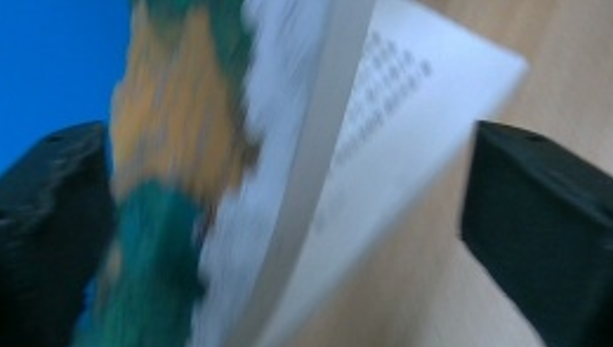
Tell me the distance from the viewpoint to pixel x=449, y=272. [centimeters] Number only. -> 15.2
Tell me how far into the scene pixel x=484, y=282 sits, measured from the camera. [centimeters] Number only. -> 15.0
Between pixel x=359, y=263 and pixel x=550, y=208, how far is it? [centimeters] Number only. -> 7.9
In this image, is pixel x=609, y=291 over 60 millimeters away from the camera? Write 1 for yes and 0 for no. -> 1
